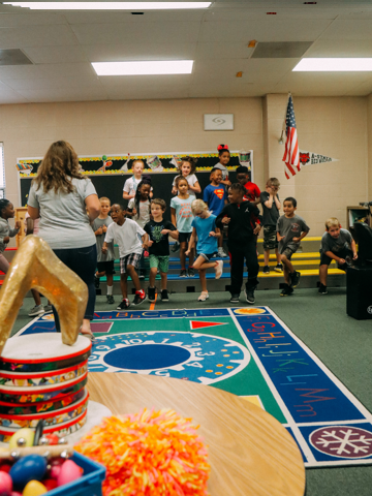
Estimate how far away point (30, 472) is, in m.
0.521
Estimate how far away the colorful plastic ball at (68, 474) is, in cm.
51.9
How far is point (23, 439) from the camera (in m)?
0.614
